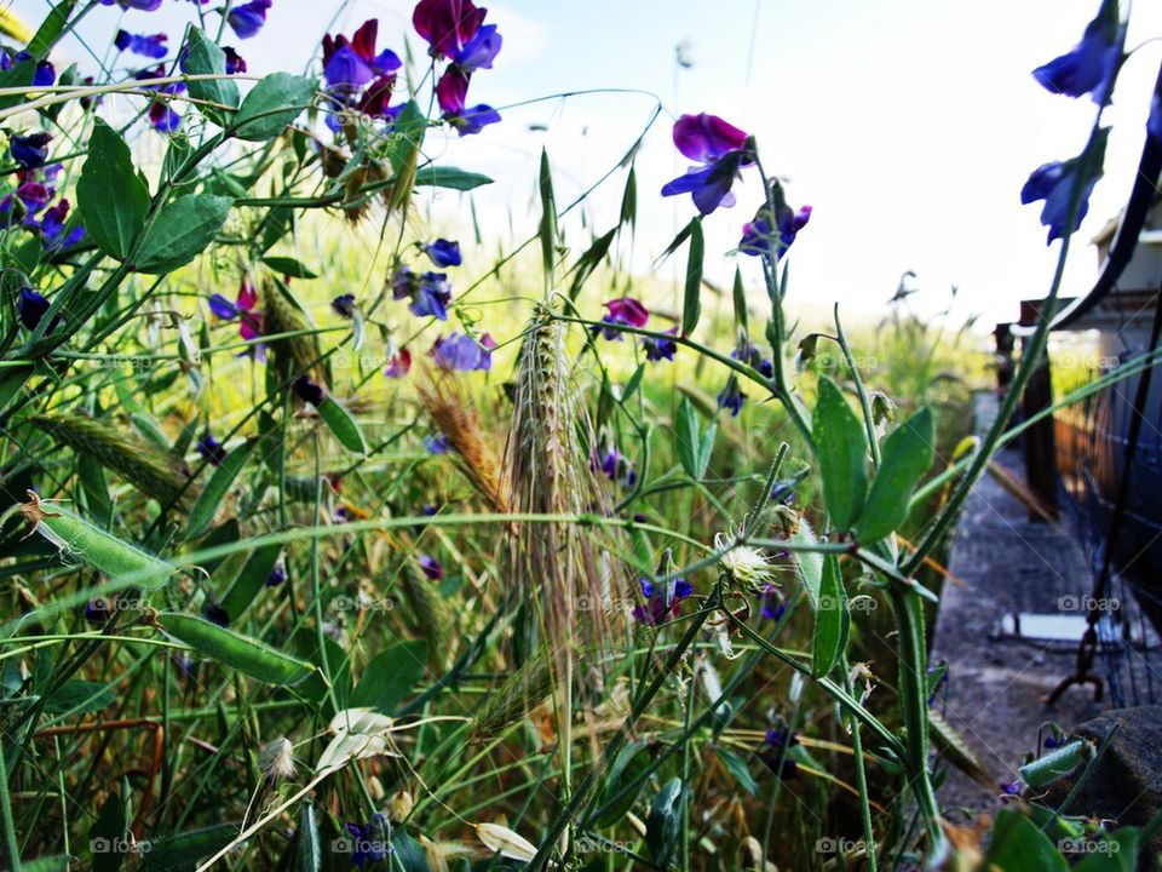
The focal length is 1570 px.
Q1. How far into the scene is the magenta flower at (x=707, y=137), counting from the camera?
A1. approximately 55.2 centimeters

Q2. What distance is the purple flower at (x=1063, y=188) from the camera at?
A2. approximately 48.7 centimeters

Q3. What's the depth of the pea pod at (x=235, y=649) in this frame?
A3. approximately 56.8 centimeters

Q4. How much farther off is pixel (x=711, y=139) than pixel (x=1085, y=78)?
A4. approximately 8.7 centimeters

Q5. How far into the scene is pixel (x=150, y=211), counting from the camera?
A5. approximately 60.7 centimeters

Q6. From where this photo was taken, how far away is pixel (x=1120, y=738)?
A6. approximately 69.0 centimeters

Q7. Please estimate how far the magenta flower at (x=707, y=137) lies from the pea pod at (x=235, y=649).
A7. approximately 25.0 centimeters

